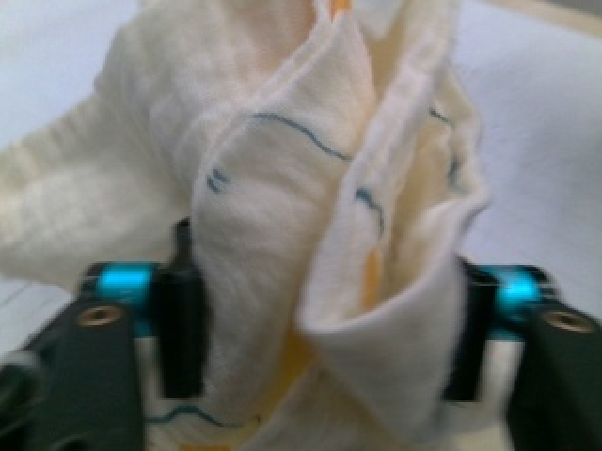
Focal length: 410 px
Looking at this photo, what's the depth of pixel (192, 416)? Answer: 3.4 in
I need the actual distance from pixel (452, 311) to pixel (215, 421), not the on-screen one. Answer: 2.2 in
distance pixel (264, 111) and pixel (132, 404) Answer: 2.0 in
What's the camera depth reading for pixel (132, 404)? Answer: 2.0 in
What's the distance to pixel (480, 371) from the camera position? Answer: 3.1 in
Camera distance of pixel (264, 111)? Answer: 2.9 in
